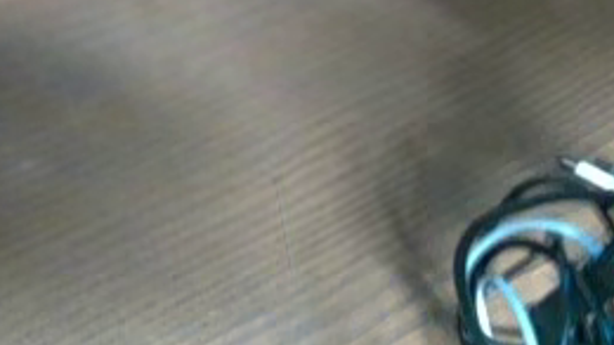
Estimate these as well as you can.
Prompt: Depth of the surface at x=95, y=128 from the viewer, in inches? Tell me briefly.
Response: The surface at x=95, y=128 is at a depth of 11 inches.

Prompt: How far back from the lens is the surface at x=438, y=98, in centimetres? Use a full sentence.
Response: The distance between the lens and the surface at x=438, y=98 is 32 centimetres.

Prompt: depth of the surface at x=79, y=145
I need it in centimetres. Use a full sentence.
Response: Relative to the camera, the surface at x=79, y=145 sits at a depth of 27 centimetres.

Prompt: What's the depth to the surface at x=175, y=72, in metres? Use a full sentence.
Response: From the lens, the surface at x=175, y=72 is about 0.29 metres away.

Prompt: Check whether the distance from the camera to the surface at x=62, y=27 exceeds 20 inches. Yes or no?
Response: No

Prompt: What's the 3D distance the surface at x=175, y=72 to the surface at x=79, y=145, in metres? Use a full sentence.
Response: In the real scene, the surface at x=175, y=72 and the surface at x=79, y=145 are separated by 0.04 metres, point to point.

